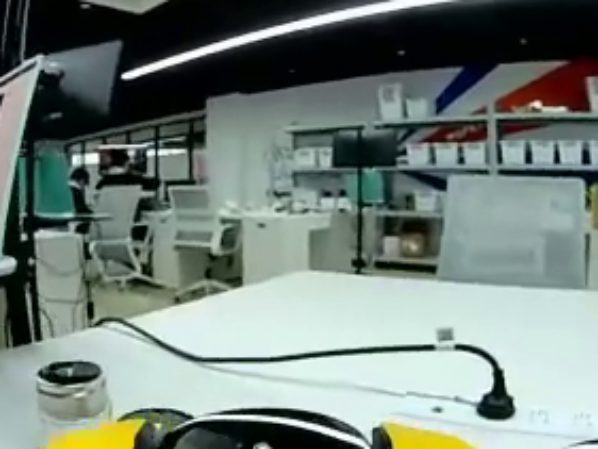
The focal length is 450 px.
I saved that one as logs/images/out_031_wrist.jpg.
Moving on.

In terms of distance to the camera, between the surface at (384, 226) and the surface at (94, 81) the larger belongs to the surface at (384, 226).
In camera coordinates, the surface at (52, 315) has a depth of 195.4 centimeters.
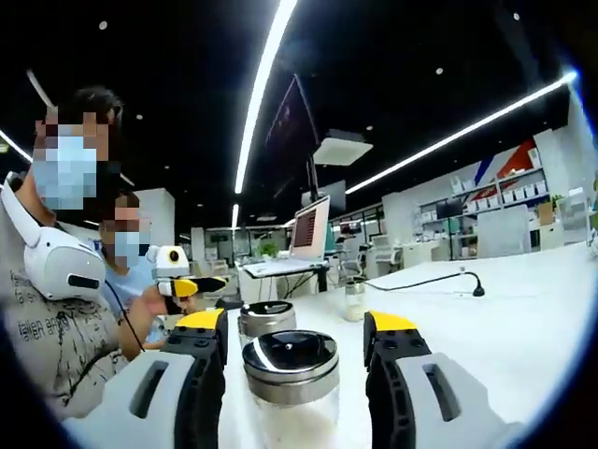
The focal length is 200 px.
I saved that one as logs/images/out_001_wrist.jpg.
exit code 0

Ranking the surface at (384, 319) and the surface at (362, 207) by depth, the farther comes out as the surface at (362, 207).
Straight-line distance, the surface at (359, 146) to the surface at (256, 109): 190.2 centimeters.
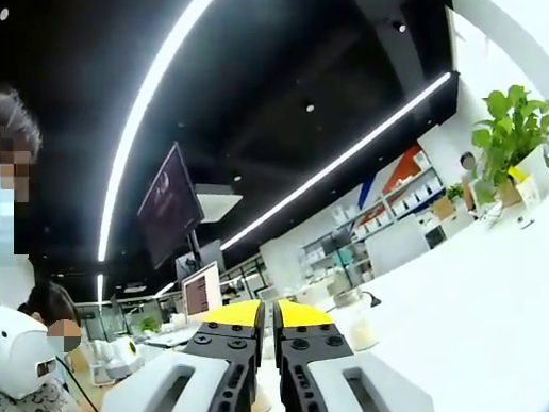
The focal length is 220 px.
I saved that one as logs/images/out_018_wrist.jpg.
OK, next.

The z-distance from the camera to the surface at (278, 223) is 557.0 centimeters.
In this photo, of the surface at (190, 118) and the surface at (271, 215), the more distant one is the surface at (271, 215).
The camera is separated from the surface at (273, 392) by 28.4 centimeters.
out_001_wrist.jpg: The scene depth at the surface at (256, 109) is 206.2 centimeters.
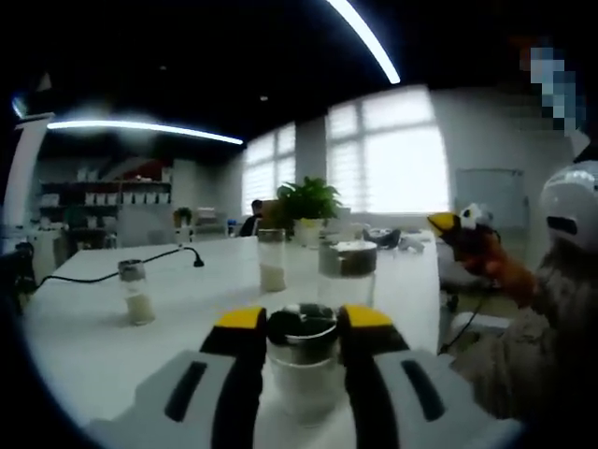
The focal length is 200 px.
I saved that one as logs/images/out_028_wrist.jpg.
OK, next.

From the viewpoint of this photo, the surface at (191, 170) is 458.8 centimeters away.
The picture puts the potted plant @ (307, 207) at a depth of 107.1 centimeters.
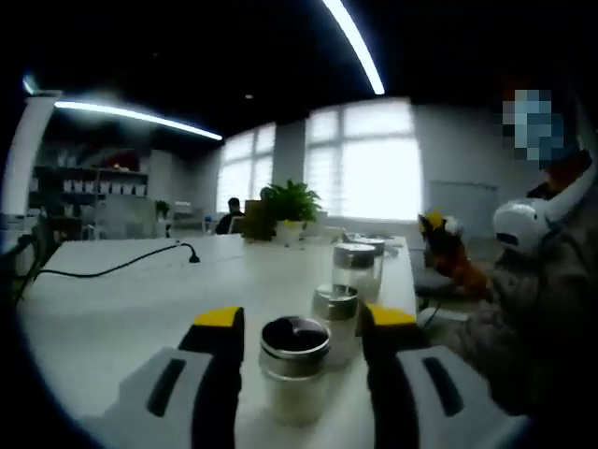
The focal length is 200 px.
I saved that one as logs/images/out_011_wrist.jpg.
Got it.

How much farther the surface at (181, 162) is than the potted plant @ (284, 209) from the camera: 342.5 centimeters.
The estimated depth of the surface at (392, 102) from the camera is 227.0 centimeters.
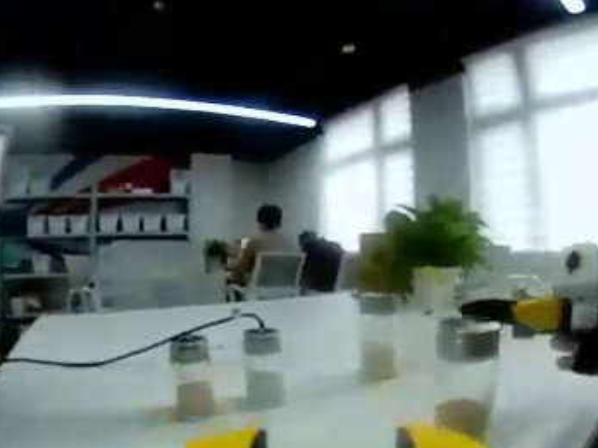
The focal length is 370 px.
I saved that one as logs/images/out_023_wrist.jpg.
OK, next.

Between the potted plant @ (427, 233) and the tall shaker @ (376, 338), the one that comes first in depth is the tall shaker.
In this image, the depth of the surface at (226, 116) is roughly 485.4 centimeters.
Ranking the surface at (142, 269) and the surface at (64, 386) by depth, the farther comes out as the surface at (142, 269).
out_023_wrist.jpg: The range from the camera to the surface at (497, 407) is 33.1 centimeters.
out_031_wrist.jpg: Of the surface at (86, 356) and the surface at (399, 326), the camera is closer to the surface at (86, 356).
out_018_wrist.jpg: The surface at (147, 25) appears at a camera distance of 120.0 centimeters.
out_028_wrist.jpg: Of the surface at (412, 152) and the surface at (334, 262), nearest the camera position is the surface at (334, 262).
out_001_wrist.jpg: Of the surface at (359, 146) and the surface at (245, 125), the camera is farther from the surface at (359, 146).
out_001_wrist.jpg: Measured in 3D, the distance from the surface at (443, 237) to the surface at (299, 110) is 408.5 centimeters.
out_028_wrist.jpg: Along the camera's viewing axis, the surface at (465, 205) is 153.3 centimeters out.
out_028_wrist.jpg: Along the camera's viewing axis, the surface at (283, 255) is 38.9 centimeters out.
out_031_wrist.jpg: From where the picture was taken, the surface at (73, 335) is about 56.2 centimeters away.
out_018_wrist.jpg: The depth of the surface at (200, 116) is 239.8 centimeters.
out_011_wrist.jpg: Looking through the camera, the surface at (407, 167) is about 223.2 centimeters away.
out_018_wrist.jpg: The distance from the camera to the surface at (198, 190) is 318.8 centimeters.
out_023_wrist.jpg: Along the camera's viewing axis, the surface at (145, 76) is 357.0 centimeters out.
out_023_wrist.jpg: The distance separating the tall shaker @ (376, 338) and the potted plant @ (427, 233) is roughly 71.4 centimeters.
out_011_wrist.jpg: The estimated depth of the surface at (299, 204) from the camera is 112.8 centimeters.
